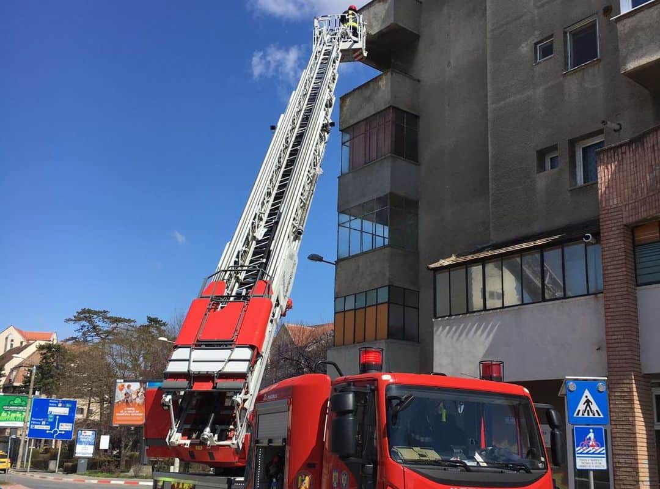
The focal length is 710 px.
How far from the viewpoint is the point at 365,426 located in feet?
23.1

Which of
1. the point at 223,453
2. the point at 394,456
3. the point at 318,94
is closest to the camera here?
the point at 394,456

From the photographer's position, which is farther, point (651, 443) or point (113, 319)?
point (113, 319)

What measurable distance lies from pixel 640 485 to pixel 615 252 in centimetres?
496

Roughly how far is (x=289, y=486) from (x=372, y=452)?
5.47 ft

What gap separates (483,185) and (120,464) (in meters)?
34.5

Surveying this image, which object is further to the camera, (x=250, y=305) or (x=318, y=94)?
(x=318, y=94)

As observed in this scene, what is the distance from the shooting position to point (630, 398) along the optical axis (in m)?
14.9

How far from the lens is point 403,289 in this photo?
26141 millimetres

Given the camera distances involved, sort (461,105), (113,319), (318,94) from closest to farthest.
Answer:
1. (318,94)
2. (461,105)
3. (113,319)

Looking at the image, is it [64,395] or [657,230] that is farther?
[64,395]

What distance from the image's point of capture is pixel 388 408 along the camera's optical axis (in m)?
6.96

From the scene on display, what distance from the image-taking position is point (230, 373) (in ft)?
38.5

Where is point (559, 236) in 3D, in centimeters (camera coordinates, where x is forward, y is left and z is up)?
(1798, -585, 21)

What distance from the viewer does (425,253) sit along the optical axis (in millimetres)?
26766

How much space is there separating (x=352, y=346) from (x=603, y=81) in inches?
495

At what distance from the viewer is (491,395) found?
25.1ft

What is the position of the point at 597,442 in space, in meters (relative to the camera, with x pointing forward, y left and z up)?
(9.09, -3.45, -2.55)

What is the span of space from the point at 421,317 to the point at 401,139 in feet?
23.2

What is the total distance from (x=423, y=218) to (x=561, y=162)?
7403 mm

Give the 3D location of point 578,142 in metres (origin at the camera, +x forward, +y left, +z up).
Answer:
(20.92, -7.37, 3.02)

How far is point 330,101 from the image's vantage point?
19719 mm

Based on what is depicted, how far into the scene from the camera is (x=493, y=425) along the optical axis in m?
7.43
